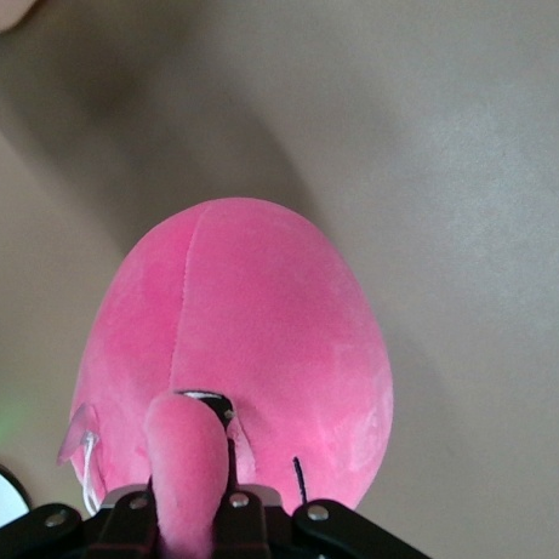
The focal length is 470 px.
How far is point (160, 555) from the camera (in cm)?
10.8
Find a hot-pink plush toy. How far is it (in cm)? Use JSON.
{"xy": [233, 302], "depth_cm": 18.6}
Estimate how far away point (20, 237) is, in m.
0.472
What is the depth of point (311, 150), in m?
0.361
